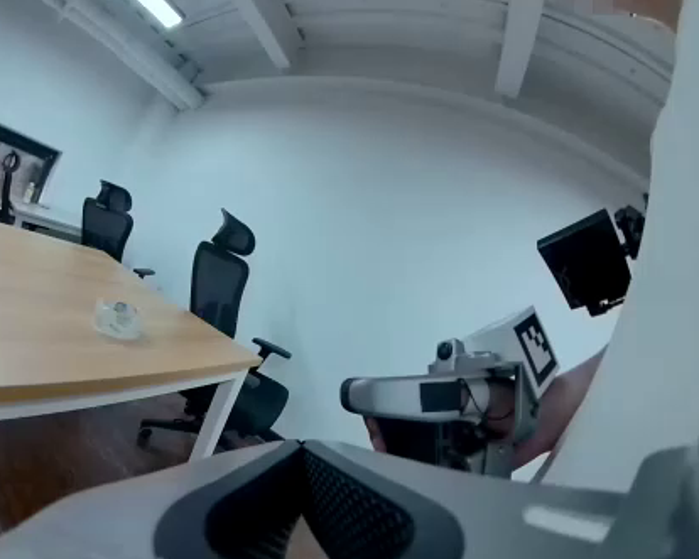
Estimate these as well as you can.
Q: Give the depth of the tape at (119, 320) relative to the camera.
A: Approx. 0.4 metres
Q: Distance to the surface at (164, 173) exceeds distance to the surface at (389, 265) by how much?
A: Approx. 0.5 metres
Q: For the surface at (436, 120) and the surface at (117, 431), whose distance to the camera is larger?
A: The surface at (436, 120)
